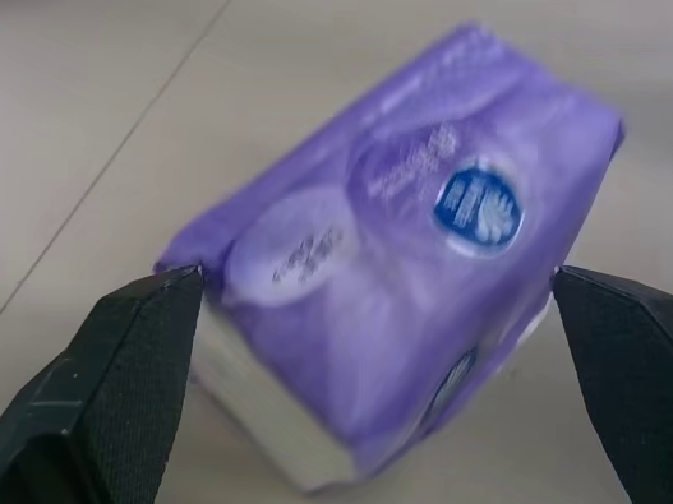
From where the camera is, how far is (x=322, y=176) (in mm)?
116

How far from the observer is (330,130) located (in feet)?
0.41

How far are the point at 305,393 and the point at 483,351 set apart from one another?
56 millimetres

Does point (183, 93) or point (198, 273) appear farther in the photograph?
point (183, 93)

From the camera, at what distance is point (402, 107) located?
12.6cm

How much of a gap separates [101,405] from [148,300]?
0.02m

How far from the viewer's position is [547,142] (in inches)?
4.68

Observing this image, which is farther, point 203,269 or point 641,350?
point 203,269

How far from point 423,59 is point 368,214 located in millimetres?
53

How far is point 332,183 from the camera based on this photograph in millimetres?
115

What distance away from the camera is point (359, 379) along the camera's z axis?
3.69 inches

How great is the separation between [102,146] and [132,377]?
19.6 cm

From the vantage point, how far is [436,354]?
9.8cm

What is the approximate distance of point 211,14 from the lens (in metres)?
0.29

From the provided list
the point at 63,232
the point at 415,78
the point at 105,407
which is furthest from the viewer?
the point at 63,232

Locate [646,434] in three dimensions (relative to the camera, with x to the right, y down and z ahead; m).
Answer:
(0.045, 0.026, 0.071)

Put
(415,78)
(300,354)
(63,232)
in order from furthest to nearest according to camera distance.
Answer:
(63,232)
(415,78)
(300,354)

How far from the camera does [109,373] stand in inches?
2.45

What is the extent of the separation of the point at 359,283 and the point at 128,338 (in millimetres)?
48

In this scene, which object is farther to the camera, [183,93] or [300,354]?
[183,93]

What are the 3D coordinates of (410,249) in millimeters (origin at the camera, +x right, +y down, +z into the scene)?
(15, 0, 106)

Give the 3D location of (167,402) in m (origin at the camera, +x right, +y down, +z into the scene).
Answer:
(-0.027, 0.024, 0.080)

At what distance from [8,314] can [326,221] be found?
146mm
